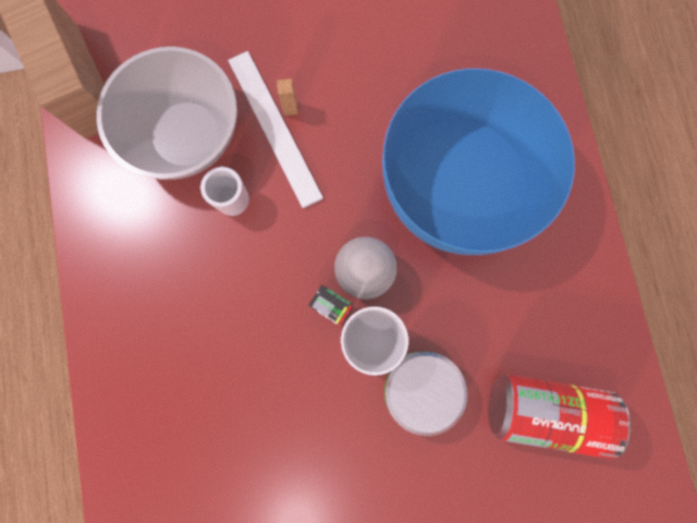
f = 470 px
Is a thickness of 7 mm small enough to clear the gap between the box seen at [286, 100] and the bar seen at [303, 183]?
nope
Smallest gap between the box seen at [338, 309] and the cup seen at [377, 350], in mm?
5
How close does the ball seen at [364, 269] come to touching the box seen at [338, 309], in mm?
9
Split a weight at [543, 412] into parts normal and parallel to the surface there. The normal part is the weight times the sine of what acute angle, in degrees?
83
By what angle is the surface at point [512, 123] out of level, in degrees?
72
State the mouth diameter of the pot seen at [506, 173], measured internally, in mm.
190
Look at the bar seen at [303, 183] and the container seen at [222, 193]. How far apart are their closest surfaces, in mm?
50
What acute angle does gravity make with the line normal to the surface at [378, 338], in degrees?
0
